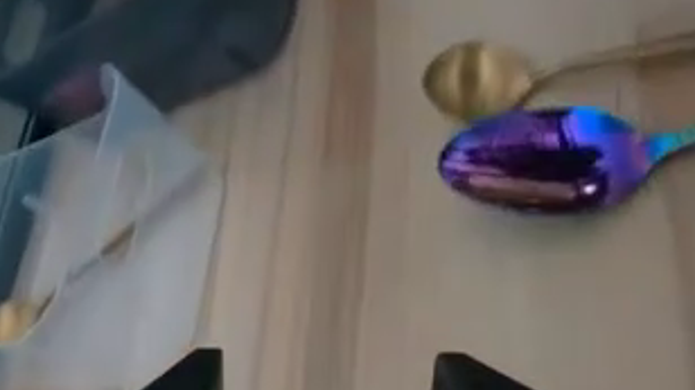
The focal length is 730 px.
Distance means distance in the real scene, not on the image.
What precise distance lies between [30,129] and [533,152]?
34.7 centimetres

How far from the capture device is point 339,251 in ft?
1.02

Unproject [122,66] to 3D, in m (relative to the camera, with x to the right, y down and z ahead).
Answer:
(-0.122, -0.069, 0.394)

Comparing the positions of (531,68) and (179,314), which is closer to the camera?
(531,68)

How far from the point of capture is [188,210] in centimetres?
35.1

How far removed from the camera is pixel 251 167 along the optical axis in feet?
1.22

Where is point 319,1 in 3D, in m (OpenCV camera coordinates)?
(-0.016, -0.103, 0.405)

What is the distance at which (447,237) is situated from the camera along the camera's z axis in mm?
282

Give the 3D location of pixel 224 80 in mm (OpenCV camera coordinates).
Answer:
(-69, -63, 408)

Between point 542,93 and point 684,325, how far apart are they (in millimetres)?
106

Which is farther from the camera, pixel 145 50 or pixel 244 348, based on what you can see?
pixel 145 50

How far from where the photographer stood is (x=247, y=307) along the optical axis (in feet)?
1.07

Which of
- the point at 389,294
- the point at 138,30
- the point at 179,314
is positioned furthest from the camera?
the point at 138,30

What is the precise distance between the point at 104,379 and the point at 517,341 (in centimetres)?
21.8

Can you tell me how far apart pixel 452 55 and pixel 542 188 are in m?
0.08

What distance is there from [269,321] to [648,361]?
15.4 cm

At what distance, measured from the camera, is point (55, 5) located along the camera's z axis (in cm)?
50.4

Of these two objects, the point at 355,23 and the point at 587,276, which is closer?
the point at 587,276

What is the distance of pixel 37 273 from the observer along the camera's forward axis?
1.459 feet

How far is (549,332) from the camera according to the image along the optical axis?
24.1 centimetres

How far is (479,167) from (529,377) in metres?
0.07

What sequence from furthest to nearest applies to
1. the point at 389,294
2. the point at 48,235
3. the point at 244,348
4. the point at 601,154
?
the point at 48,235
the point at 244,348
the point at 389,294
the point at 601,154

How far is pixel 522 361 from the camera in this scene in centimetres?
24.1
